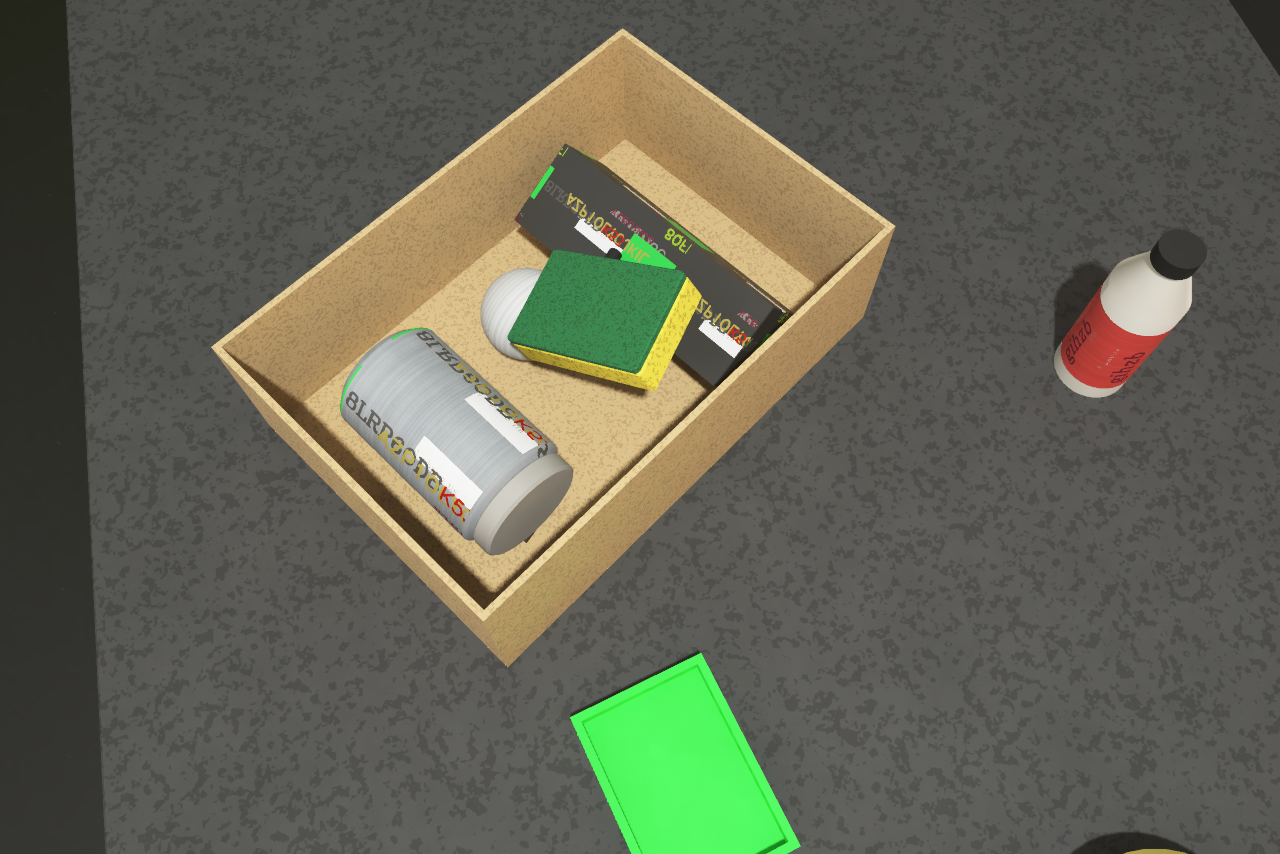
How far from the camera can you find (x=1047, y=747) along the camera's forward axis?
0.703 m

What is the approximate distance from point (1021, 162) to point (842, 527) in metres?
0.369

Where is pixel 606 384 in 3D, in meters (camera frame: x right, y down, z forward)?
(-0.025, -0.032, 0.813)

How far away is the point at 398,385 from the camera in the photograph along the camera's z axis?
2.203 feet

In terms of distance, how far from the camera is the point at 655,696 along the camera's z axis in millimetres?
714

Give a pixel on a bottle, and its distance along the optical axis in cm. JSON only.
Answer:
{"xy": [1130, 315], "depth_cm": 71.4}

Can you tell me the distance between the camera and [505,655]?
0.702 metres

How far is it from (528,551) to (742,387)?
0.192m

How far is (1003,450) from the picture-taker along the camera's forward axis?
2.598 feet

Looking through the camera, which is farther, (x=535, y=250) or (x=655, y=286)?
(x=535, y=250)

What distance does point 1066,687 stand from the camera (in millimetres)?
719

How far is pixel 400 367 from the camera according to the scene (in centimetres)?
67.5

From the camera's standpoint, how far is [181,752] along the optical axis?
704mm

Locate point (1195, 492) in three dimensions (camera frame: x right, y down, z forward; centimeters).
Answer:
(40.2, 4.7, 77.7)

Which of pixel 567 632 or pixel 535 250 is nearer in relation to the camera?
pixel 567 632

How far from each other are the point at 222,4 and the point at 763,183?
0.546 metres

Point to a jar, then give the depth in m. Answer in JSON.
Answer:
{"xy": [455, 439], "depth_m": 0.658}

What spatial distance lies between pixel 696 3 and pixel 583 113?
0.224m
